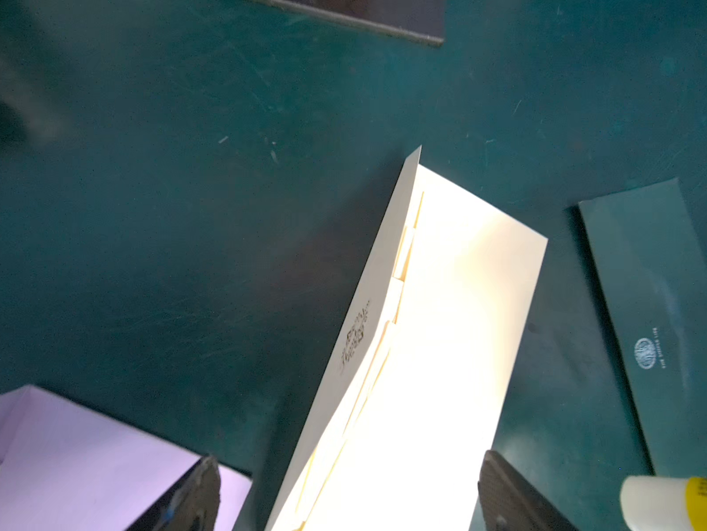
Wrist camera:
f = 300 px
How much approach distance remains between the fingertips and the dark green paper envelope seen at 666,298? 13.3 centimetres
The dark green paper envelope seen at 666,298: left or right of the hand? Right
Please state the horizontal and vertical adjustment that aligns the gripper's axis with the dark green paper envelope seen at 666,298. Right by 23.8 centimetres and down by 2.2 centimetres
